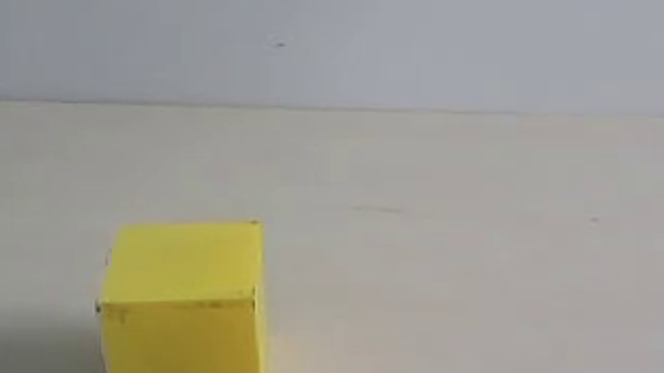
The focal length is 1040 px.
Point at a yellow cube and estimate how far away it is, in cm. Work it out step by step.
Location: (184, 321)
Opposite edges: (100, 325), (265, 320)
Size in the image = √((265 - 100)² + (325 - 320)²) = 165 px
Physical size ≈ 5.8 cm
Depth = focal length × physical size / size in the image = 1040 × 5.8 / 165 = 36.6 cm
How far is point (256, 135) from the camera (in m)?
0.621
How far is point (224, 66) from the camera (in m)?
0.643
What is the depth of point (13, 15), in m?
0.632
